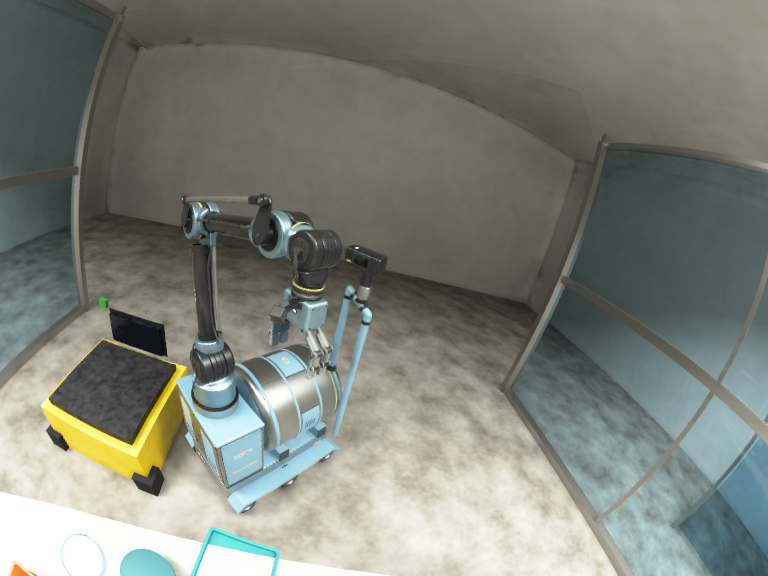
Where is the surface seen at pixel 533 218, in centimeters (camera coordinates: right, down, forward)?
(322.6, -150.0, 559.1)

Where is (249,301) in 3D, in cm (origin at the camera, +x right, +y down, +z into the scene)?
(-147.9, 14.8, 296.5)

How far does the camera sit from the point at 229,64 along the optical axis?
11.743 feet

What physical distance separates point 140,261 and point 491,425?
445.2cm

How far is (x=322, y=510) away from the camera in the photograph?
3.886ft

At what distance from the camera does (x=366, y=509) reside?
4.130ft

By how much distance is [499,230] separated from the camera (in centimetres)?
558.6

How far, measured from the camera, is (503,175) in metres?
5.145

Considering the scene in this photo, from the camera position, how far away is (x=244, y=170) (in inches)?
174.40

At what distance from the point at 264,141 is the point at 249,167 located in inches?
20.75

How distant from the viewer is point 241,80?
3763 millimetres

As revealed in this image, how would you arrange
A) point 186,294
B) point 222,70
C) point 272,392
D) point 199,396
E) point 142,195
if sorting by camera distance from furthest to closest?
1. point 142,195
2. point 222,70
3. point 186,294
4. point 272,392
5. point 199,396

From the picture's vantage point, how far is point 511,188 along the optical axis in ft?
17.292

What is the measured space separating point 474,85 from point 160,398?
527.9 cm

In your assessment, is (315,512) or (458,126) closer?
(315,512)

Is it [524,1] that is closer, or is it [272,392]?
[272,392]

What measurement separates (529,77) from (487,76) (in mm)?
686

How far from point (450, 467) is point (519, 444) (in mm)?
756

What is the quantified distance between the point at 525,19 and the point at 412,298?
13.159 feet

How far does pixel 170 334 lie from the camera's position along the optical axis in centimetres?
200.2

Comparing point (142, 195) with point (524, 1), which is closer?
point (524, 1)

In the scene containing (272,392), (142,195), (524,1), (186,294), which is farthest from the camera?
(142,195)

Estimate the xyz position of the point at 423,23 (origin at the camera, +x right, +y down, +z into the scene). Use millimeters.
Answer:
(451, -3019, 2328)
